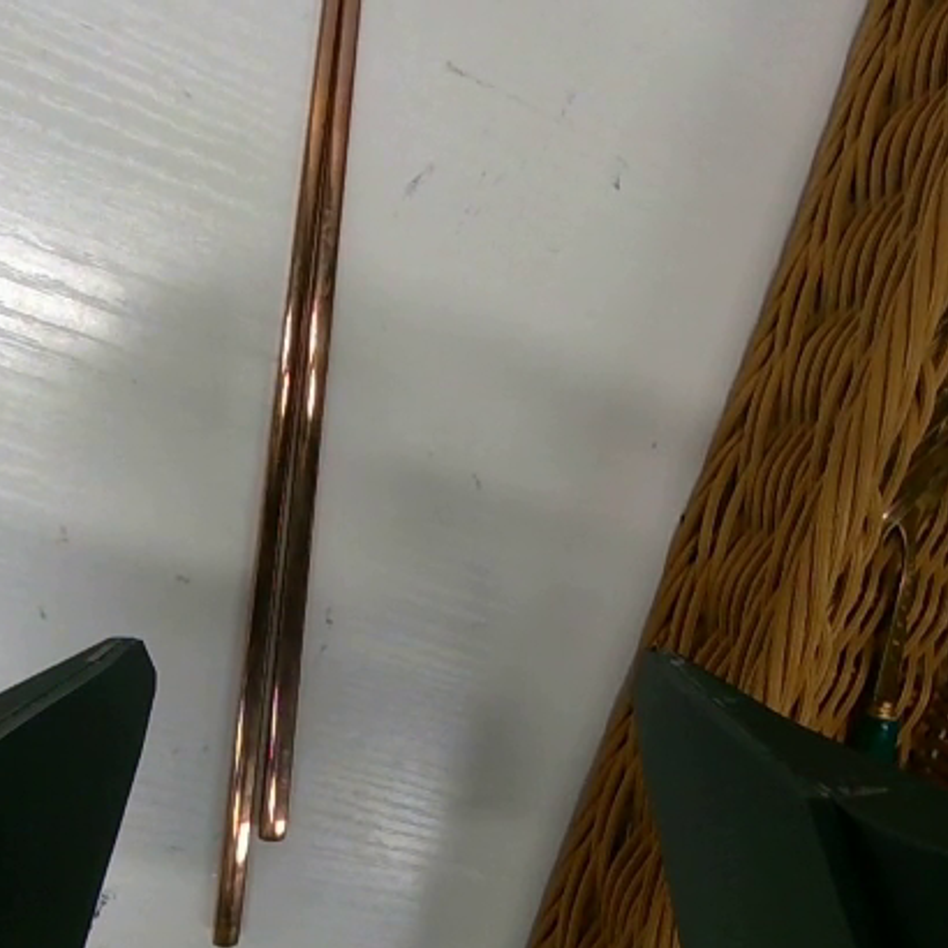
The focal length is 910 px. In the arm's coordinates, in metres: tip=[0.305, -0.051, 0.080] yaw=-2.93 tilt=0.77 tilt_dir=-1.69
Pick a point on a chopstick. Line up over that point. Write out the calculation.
Chopstick: at (285, 532)
Going straight down, the gripper lands at: (307, 588)
Error right in the image ≈ -0.004 m
Error up in the image ≈ 0.013 m
Image right, in the arm's axes = (cos(yaw), sin(yaw)) = (cos(-2.93), sin(-2.93)) = (-0.978, -0.210)
Image up, in the arm's axes = (-sin(yaw), cos(yaw)) = (0.210, -0.978)
Move = error right · image right + error up · image up = -0.004 · (-0.978, -0.210) + 0.013 · (0.210, -0.978) = (0.007, -0.012) m
Goal = tip + move = (0.305, -0.051) + (0.007, -0.012) = (0.312, -0.063) m
Length of the move = √(0.007² + (-0.012)²) = 0.014 m
Lined up before moving (within 0.02 m)? 0.014 < 0.02, so yes
